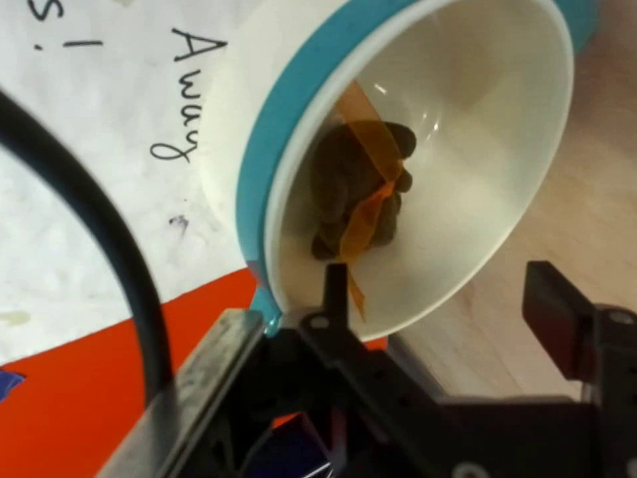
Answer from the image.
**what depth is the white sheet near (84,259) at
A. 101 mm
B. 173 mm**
B.

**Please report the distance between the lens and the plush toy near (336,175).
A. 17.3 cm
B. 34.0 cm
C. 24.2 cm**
A.

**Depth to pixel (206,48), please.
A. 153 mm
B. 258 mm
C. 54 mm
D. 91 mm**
A.

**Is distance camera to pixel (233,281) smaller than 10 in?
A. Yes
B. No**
A.

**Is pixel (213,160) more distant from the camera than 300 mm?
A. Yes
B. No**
B.

